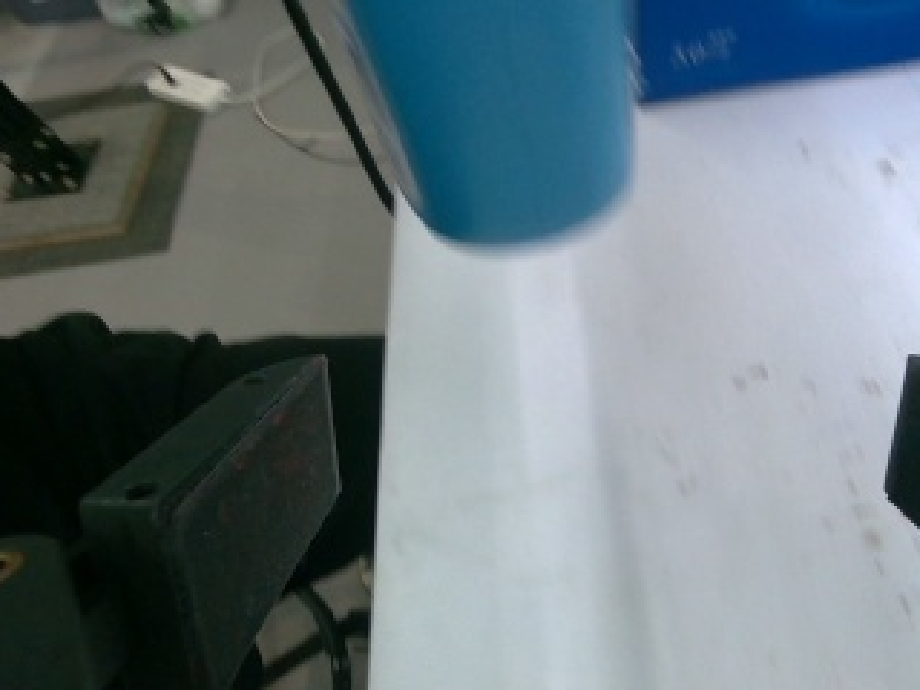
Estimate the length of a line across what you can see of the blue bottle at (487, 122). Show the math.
True span: about 3.5 cm
Edges: (389, 122), (628, 122)
Span in pixels = 628 - 389 = 239 px
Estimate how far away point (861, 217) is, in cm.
30.7
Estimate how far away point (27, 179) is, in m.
1.485
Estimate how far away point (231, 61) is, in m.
1.717
